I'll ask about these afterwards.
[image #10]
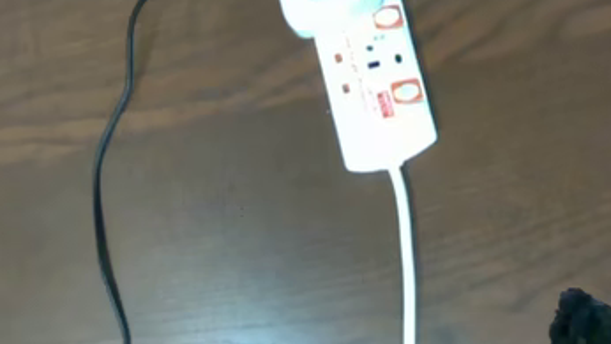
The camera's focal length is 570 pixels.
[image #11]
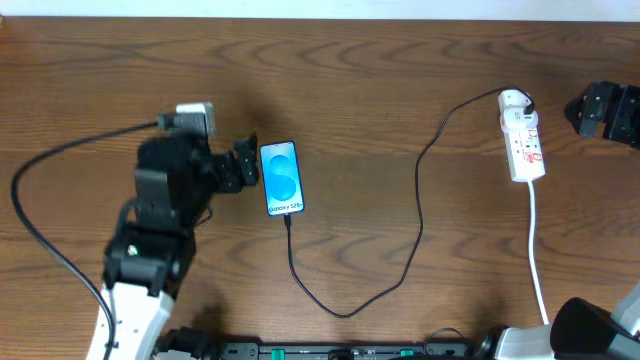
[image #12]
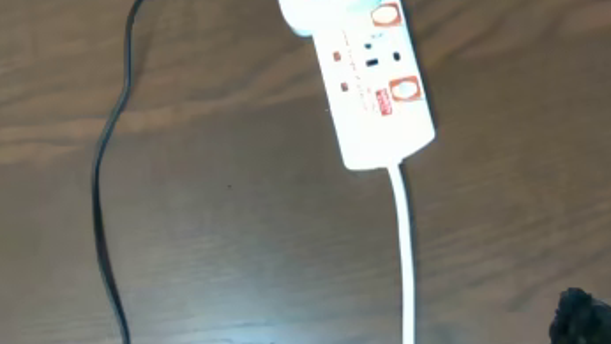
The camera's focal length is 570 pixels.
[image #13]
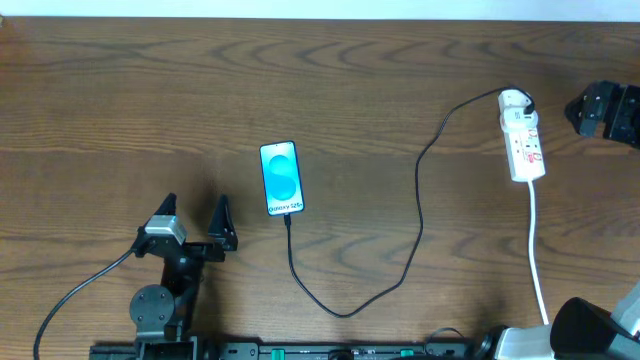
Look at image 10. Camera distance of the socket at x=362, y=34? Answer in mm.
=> 404 mm
